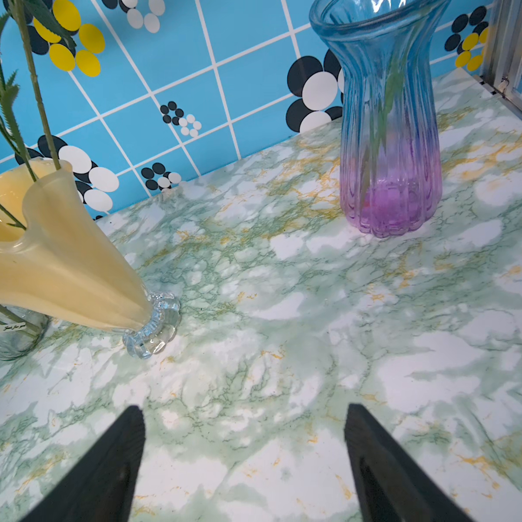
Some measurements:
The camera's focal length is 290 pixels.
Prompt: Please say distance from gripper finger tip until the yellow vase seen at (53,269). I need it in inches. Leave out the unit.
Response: 8.7

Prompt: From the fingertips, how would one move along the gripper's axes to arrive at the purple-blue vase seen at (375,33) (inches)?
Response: 3.7 to the right, 5.0 up, 7.3 forward

